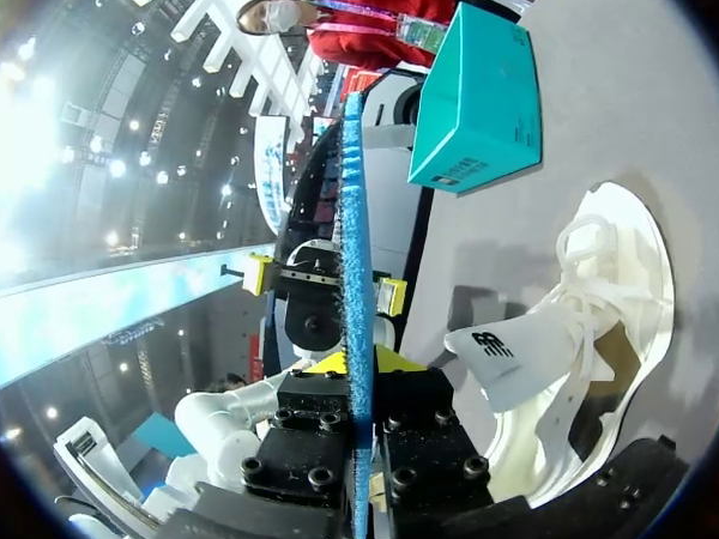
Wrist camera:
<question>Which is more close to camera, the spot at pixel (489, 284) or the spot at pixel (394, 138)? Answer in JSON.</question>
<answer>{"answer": "spot at pixel (489, 284)"}</answer>
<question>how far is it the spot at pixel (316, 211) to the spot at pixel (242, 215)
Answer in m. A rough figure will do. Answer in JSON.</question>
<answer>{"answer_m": 4.0}</answer>
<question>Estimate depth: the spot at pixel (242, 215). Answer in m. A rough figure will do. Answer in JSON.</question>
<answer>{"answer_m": 5.8}</answer>
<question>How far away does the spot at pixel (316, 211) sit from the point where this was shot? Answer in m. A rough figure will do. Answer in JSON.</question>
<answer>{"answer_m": 2.7}</answer>
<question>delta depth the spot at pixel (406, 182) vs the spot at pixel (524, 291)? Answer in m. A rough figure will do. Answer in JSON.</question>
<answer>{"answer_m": 2.2}</answer>
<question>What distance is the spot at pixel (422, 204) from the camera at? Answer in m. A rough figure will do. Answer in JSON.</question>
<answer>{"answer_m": 2.5}</answer>
